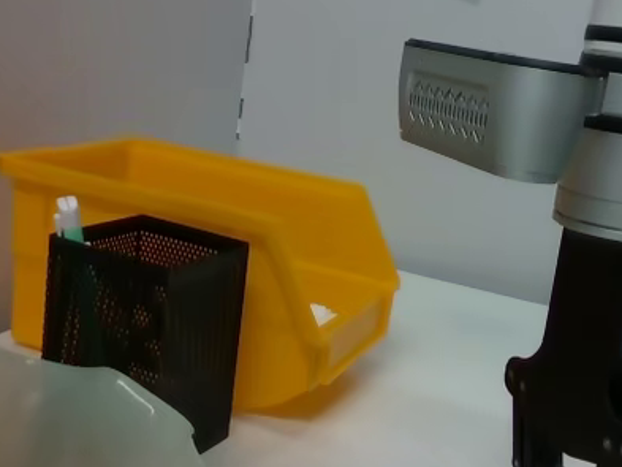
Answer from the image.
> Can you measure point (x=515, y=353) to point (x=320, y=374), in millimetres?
230
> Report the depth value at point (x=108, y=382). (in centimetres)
43.4
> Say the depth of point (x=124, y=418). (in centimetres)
42.3
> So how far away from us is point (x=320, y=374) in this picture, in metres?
0.529
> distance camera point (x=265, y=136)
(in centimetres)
92.3
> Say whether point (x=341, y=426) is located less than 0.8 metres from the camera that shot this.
Yes.
